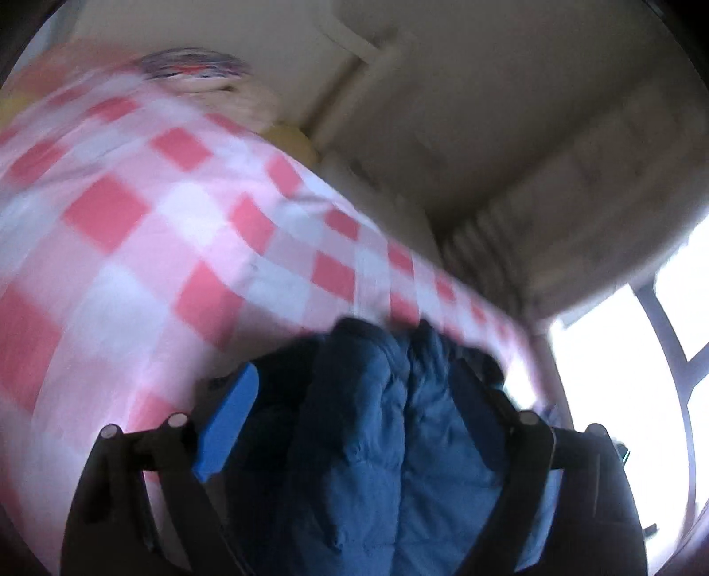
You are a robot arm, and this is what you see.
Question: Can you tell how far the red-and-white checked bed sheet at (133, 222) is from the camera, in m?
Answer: 0.154 m

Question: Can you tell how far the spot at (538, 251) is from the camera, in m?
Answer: 0.800 m

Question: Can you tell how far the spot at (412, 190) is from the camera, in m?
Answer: 1.120 m

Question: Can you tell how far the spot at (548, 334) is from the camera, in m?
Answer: 0.711 m

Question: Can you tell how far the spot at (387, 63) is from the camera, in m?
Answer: 0.684 m

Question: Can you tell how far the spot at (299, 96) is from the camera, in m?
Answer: 0.775 m

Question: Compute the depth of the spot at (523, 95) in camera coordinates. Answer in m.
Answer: 0.728 m

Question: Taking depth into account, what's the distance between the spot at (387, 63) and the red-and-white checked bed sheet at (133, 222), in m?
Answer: 0.933 m

